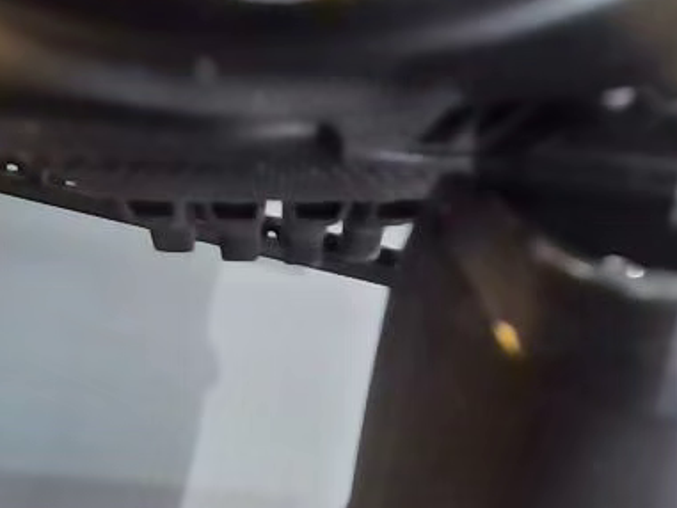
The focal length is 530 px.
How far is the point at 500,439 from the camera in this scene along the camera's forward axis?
47 millimetres

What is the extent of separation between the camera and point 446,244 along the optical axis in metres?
0.056

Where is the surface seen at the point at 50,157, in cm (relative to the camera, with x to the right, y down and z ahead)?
(-3.3, -1.1, 5.8)

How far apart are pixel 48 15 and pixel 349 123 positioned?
29mm

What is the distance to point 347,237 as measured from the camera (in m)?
0.100

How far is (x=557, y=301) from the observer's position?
1.74 inches

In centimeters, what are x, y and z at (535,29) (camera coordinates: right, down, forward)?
(1.6, -1.8, 4.8)

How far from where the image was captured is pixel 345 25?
0.048 m

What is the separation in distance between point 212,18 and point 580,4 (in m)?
0.030

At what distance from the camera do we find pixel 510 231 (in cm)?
5.0

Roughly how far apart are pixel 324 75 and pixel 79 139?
0.090 ft

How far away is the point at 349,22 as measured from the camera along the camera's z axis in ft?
0.156

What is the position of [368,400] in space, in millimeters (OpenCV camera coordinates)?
(4, 19, 67)

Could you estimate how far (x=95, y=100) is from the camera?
5.1 centimetres

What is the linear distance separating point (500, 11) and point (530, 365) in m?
0.029

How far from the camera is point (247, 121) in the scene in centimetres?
5.3
